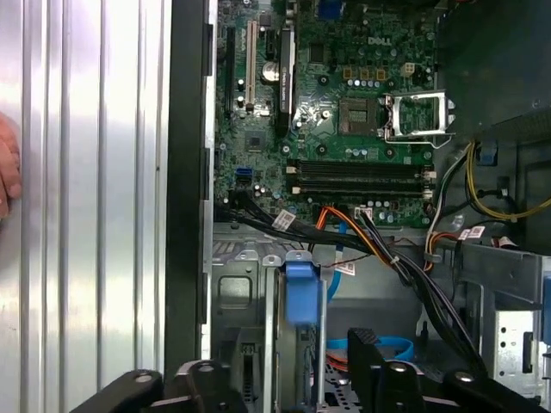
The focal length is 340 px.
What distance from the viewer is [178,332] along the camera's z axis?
0.203m

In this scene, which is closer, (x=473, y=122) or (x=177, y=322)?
(x=177, y=322)

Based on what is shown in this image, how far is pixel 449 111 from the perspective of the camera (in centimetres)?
35.6

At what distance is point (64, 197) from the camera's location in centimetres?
36.8

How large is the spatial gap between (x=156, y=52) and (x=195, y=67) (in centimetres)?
20.9

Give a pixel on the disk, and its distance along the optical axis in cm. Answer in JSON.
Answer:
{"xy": [301, 292], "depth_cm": 22.6}

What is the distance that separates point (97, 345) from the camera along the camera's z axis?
0.373 m

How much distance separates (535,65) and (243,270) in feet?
1.028

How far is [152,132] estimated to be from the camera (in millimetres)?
373

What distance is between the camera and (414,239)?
384mm

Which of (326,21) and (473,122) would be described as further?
(326,21)

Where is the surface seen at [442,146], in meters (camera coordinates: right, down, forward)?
(0.193, -0.073, 0.388)

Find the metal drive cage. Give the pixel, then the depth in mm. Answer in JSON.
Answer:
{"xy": [238, 288], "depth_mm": 376}

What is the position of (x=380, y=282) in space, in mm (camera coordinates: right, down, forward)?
(123, 83, 393)

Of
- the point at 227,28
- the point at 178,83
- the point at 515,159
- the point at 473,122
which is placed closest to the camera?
the point at 178,83

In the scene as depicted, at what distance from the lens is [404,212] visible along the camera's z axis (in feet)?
1.232

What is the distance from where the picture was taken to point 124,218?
1.221 ft

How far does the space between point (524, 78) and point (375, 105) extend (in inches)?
5.40

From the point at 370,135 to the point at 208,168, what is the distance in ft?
0.734
